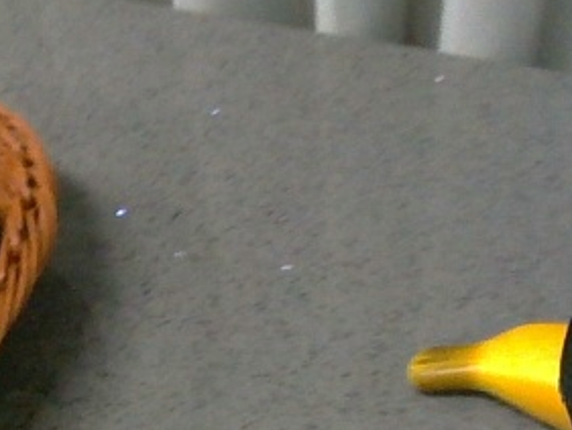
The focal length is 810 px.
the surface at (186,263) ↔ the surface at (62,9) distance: 307 mm.
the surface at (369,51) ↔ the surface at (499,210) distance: 163 mm.
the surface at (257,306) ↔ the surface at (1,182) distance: 134 mm.
